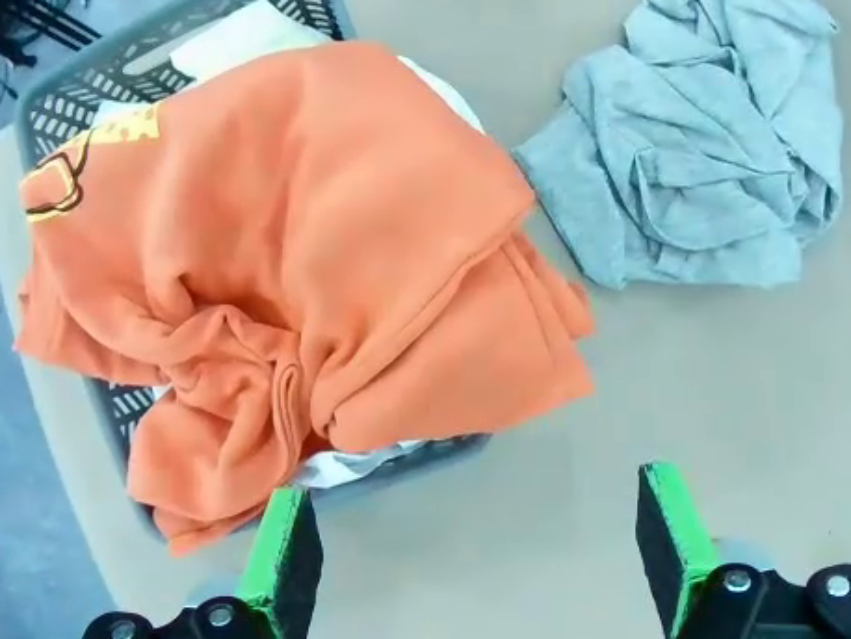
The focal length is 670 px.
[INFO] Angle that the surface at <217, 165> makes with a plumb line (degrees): 49
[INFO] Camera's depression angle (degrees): 83
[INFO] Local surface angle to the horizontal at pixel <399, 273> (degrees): 24
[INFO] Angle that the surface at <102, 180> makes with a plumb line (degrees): 57
